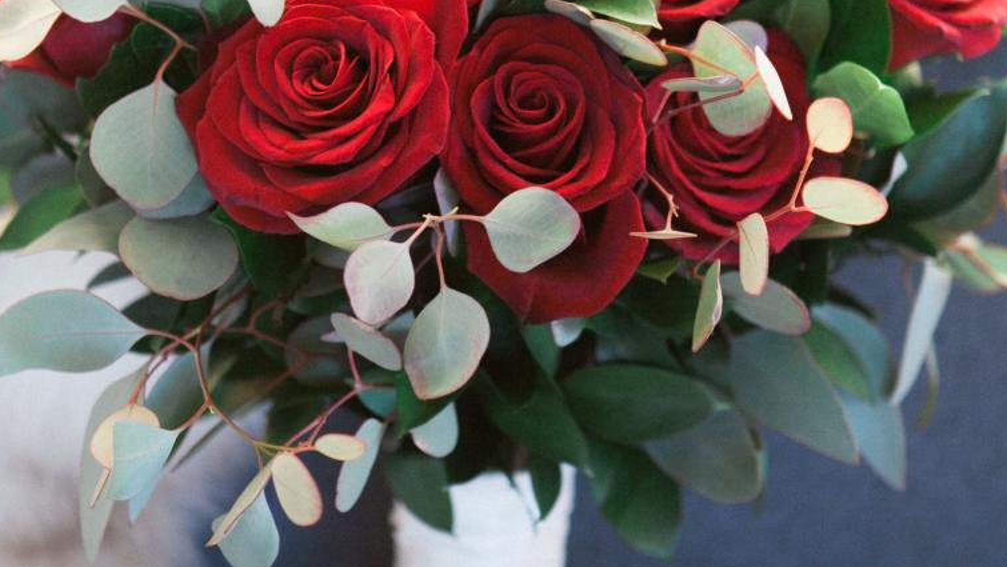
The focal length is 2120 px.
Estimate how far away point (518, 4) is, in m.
0.700
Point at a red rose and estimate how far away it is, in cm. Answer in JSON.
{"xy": [558, 148], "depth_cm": 67.7}
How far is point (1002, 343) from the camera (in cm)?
103.1
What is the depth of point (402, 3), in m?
0.678
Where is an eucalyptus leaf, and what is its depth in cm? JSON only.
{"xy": [46, 339], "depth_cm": 71.1}
